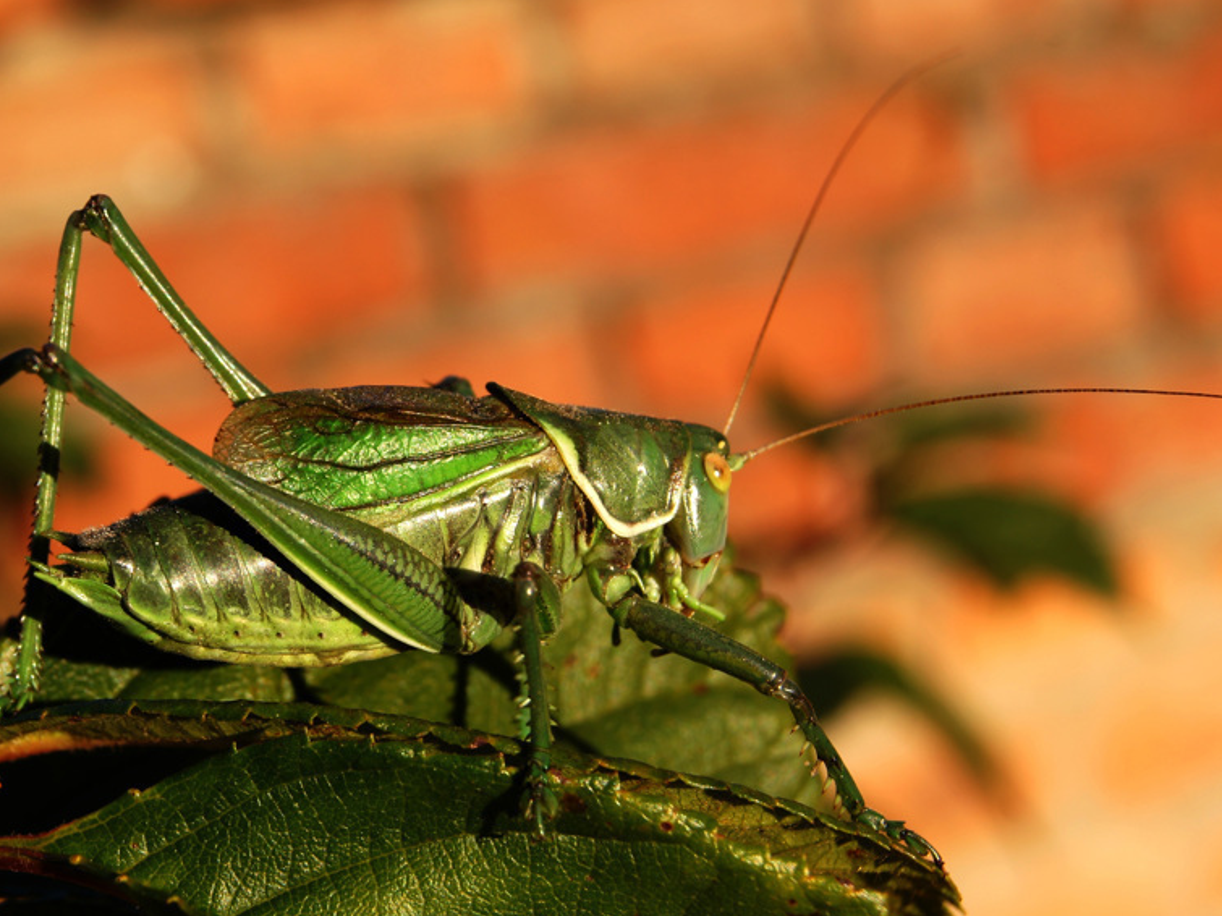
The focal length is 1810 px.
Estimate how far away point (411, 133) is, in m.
0.839
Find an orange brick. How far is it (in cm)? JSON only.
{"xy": [695, 188], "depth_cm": 85.8}
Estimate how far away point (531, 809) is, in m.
0.337
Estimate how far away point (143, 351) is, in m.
0.804
